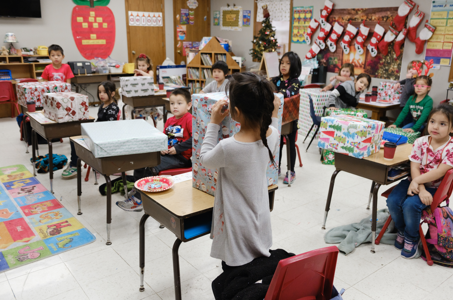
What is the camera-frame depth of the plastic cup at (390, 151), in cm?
251.8
